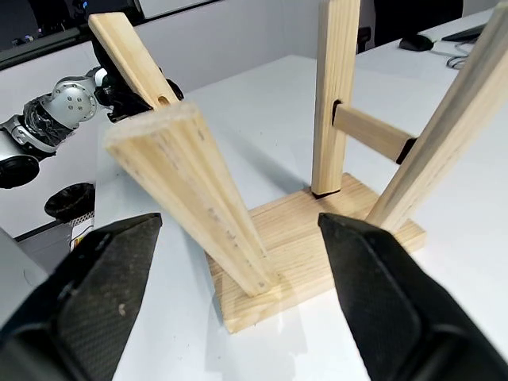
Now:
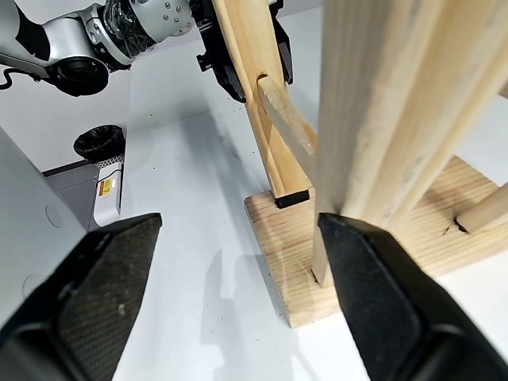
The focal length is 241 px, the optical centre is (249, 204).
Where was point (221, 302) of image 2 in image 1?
[182, 331]
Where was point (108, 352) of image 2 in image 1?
on the gripper
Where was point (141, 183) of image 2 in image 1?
hidden
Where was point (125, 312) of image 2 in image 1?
on the gripper
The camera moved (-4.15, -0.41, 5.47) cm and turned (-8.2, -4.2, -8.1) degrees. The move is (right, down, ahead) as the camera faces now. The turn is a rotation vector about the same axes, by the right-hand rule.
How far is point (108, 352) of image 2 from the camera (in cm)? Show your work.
Match in image 1: it moves with the camera, so can't triangulate
Depth by eye: about 6.4 cm
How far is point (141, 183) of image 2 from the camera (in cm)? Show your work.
Match in image 1: hidden, so can't triangulate
Depth by eye: about 35.7 cm
